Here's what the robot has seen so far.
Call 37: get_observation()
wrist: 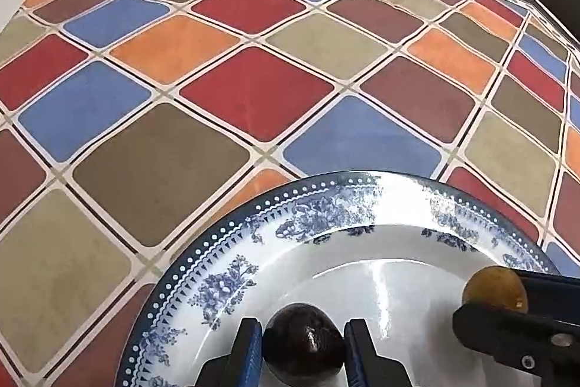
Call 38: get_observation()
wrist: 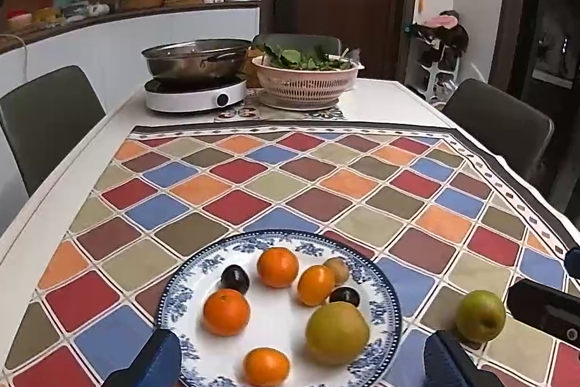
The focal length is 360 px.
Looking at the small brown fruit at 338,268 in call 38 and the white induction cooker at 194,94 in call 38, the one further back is the white induction cooker.
